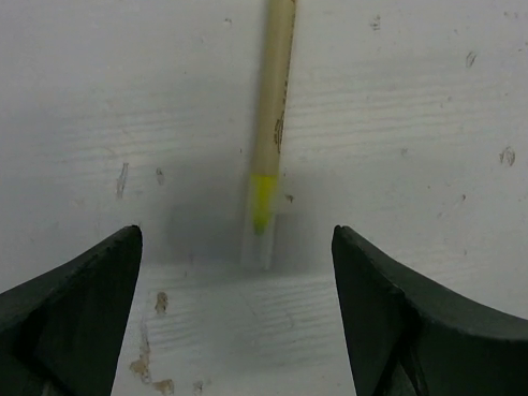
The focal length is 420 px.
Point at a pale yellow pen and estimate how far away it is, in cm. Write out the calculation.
Pixel: (258, 235)
Endpoints: (257, 118), (283, 121)
Span in pixels = √((283 - 257)² + (121 - 118)²) = 26 px
Real span ≈ 1.1 cm
Depth = focal length × real span / span in pixels = 420 × 1.1 / 26 = 17.8 cm
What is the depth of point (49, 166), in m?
0.17
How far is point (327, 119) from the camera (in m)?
0.17
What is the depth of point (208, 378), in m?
0.18
